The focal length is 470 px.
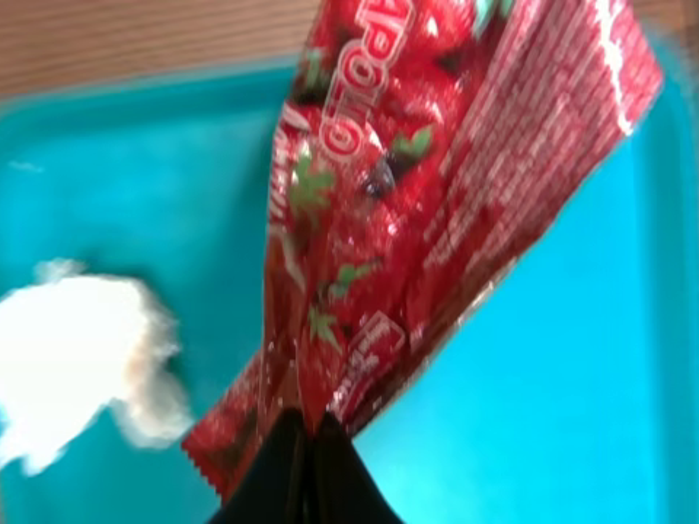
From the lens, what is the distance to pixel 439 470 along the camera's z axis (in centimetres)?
21.5

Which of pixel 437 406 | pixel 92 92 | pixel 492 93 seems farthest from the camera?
pixel 437 406

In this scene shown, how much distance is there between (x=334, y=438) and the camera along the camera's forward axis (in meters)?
0.077

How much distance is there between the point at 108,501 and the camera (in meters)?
0.196

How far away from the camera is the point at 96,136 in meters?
0.179

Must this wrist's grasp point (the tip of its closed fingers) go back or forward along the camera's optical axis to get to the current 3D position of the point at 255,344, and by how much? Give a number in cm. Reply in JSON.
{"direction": "forward", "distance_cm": 10.3}

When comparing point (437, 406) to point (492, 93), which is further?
point (437, 406)

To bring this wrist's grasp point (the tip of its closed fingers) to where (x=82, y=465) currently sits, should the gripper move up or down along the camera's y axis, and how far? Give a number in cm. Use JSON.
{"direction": "down", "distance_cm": 5.4}

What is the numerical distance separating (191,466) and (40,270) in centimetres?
10.5

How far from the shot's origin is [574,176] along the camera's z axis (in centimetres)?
10.1

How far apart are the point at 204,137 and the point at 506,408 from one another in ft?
0.570

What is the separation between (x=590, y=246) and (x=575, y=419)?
0.078 m

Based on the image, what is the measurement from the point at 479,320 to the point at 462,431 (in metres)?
0.050

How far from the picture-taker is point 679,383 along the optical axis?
0.723 feet

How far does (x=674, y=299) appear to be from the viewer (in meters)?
0.215

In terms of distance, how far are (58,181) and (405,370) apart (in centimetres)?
15.9

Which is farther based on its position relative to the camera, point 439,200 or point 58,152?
point 58,152

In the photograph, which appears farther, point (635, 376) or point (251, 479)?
point (635, 376)

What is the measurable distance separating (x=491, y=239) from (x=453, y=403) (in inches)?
5.00

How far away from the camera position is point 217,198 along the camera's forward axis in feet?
0.619

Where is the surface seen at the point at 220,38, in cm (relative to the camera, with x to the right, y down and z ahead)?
(-5.1, -8.9, 18.4)

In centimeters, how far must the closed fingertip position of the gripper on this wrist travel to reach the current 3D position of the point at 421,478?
14.1

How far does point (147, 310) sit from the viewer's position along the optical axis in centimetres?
16.3

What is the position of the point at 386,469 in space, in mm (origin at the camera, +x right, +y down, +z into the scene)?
(16, 92, 211)

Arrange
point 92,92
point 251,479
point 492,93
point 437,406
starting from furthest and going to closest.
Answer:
point 437,406
point 92,92
point 492,93
point 251,479

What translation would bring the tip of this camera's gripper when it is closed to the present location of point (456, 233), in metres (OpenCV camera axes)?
(0.033, -0.040, 0.013)

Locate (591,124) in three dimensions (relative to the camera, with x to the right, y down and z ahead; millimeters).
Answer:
(48, -28, 99)
